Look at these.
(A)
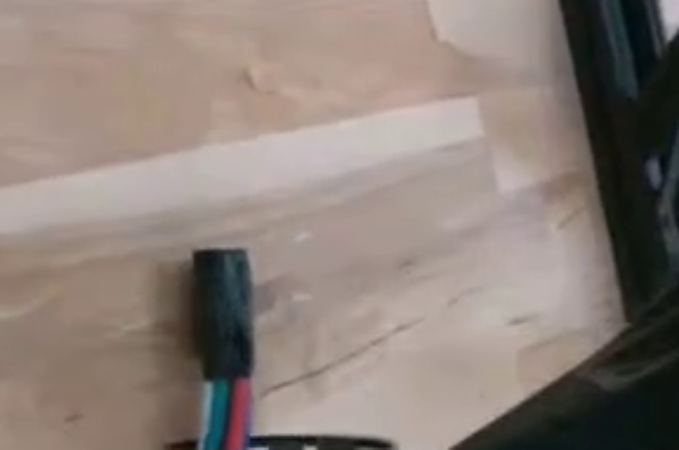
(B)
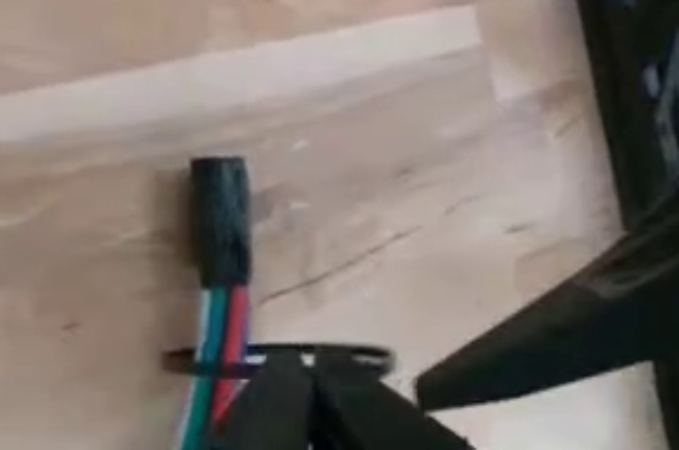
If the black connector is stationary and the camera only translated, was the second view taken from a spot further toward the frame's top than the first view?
no

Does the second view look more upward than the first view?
no

